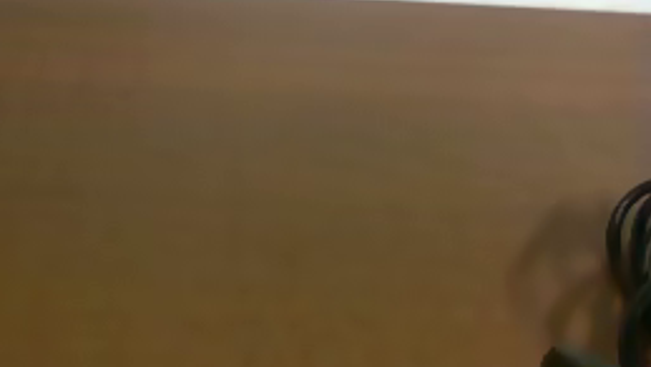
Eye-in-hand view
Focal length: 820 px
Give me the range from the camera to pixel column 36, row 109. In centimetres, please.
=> 44.7cm
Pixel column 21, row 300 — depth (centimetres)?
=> 33.0cm
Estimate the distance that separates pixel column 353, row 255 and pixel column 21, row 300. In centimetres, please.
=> 15.0cm
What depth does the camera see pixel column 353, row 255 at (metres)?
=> 0.389m
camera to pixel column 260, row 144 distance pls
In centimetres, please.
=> 45.1cm
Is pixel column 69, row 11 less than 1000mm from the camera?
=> Yes
